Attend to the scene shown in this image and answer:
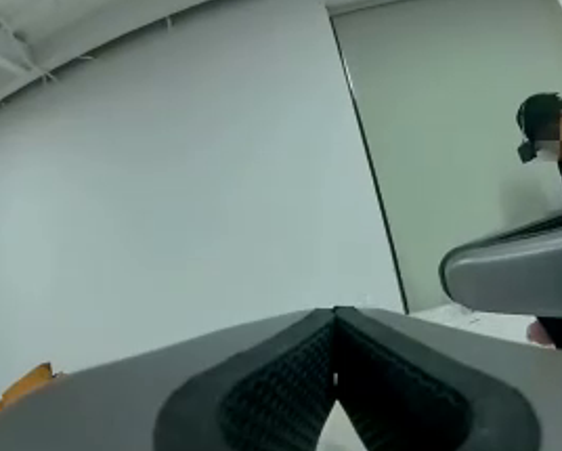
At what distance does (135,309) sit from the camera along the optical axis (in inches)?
65.19

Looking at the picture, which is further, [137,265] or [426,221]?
[137,265]

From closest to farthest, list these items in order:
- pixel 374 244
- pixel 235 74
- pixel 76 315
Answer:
pixel 374 244, pixel 235 74, pixel 76 315

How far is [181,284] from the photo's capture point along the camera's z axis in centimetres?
157.9

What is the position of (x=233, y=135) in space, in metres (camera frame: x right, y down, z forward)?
(-0.238, -0.433, 1.508)

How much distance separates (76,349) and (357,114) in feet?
6.868

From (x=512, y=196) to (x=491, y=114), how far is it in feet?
1.446

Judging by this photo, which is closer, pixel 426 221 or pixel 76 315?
pixel 426 221

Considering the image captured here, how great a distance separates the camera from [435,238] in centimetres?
144.8

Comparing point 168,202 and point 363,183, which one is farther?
point 168,202

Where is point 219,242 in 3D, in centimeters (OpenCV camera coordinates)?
(-29.1, 8.3, 152.6)

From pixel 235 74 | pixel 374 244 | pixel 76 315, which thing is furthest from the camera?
pixel 76 315

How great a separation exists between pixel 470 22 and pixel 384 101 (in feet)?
2.403

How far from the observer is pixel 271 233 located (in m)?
1.456

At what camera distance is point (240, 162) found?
149.8 cm

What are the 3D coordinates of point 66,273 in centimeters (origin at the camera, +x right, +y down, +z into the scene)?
(-128.4, 33.6, 180.2)

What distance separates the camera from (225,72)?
60.14 inches

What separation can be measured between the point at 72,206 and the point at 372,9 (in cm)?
213.7

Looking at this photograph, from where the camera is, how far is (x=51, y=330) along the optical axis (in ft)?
6.044

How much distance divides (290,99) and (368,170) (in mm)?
511

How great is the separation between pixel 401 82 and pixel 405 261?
923mm

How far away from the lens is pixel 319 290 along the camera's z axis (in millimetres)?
1399

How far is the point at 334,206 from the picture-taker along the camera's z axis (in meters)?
1.378
